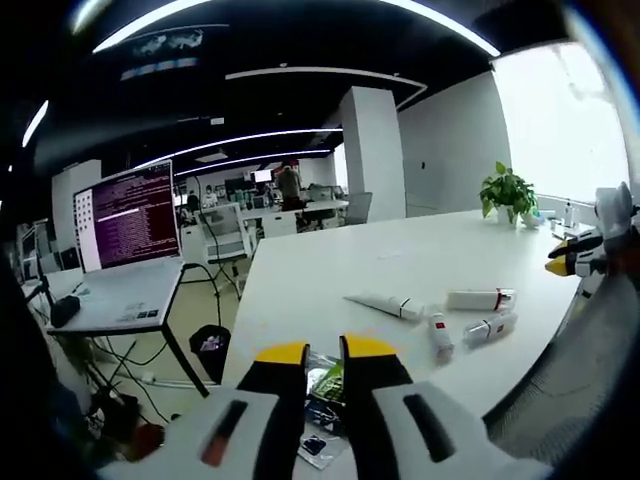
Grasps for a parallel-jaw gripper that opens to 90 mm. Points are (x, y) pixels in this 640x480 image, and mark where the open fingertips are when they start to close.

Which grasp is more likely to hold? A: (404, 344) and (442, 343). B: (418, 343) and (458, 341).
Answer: B

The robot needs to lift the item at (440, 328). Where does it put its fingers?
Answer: [[421, 340], [452, 337]]

